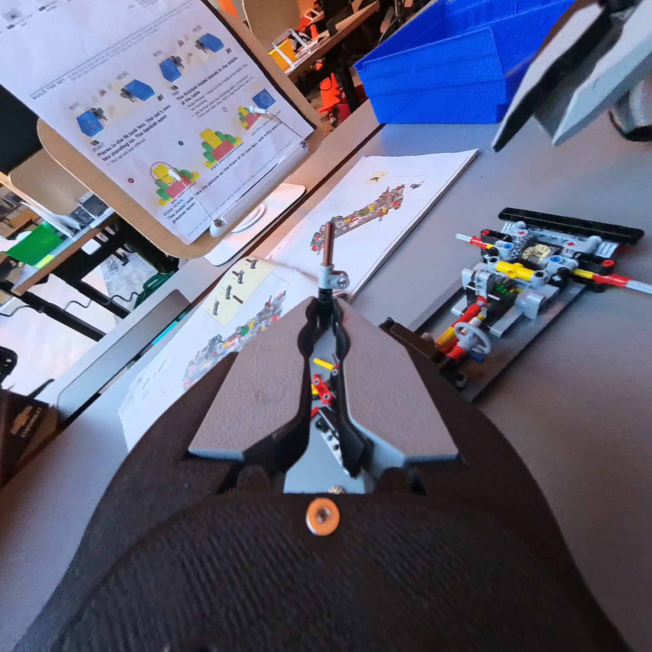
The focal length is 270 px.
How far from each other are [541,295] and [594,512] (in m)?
0.12

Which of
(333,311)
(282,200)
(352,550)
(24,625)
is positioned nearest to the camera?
(352,550)

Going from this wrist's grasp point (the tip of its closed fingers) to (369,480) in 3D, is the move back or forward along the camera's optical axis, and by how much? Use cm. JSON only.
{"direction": "forward", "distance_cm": 2.2}

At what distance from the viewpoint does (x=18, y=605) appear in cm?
24.0

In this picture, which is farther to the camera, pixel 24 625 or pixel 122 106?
pixel 122 106

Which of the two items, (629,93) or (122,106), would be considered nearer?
(629,93)

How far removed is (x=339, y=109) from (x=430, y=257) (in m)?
2.82

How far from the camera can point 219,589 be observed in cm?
4.2

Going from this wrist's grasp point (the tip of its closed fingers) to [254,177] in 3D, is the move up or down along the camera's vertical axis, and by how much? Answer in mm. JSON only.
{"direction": "up", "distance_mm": 207}

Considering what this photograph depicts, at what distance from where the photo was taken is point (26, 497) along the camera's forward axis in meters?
0.33

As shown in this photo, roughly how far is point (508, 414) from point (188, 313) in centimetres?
42.2

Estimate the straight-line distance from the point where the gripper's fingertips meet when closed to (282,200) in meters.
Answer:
0.45

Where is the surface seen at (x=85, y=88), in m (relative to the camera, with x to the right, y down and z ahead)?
(-0.300, -0.297, 0.341)

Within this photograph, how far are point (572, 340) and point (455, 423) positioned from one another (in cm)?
16.3

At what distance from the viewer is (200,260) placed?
1.772ft

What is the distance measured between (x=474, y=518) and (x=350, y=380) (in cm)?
4.3

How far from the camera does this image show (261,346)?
0.10m

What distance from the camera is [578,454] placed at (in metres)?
0.14

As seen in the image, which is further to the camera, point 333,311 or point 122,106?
point 122,106

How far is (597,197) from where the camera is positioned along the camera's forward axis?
23.0 cm

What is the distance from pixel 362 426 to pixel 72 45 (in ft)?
1.87

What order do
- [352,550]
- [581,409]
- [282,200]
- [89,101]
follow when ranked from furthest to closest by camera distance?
1. [282,200]
2. [89,101]
3. [581,409]
4. [352,550]

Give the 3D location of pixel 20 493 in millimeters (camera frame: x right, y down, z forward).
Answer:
(-377, 207, 338)

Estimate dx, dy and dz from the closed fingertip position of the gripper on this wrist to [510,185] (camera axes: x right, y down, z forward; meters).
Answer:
(0.191, -0.131, 0.131)

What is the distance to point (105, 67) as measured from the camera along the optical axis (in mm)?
350

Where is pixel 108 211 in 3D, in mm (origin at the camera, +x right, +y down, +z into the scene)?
(-1002, -526, 1260)

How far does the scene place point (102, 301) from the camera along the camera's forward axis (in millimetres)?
1607
